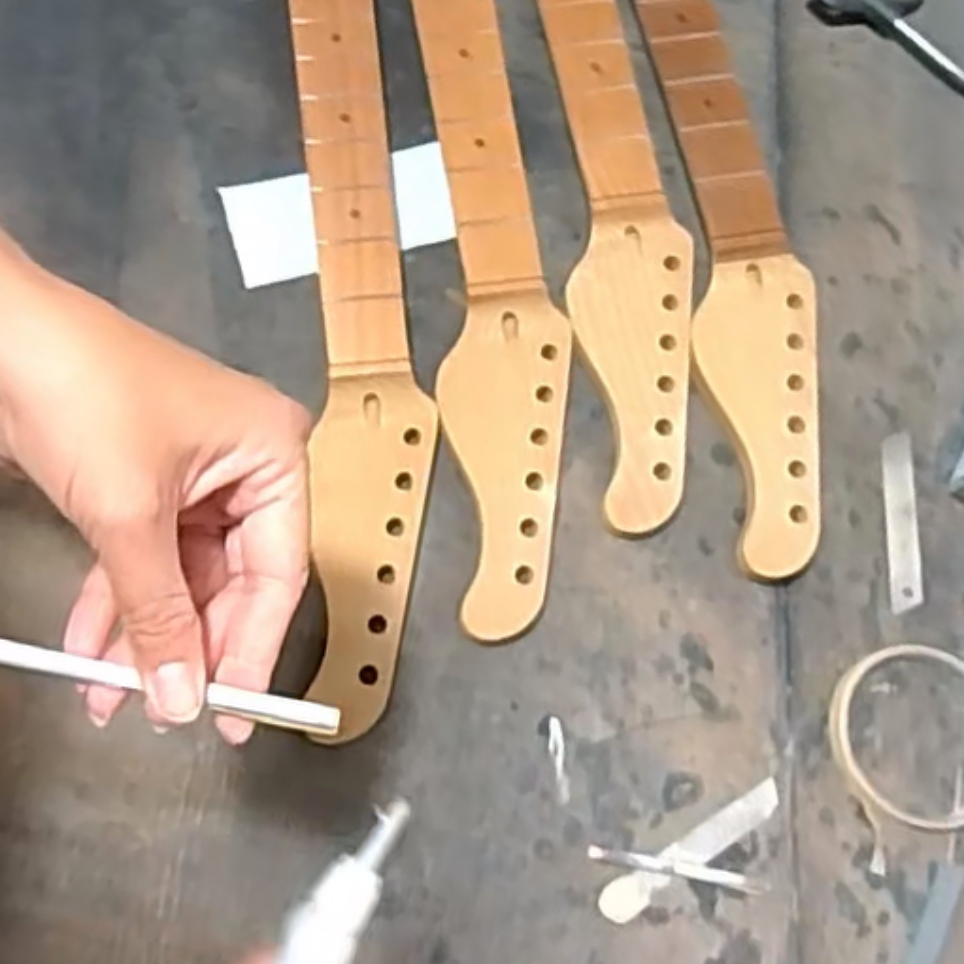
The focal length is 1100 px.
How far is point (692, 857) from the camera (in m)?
0.520
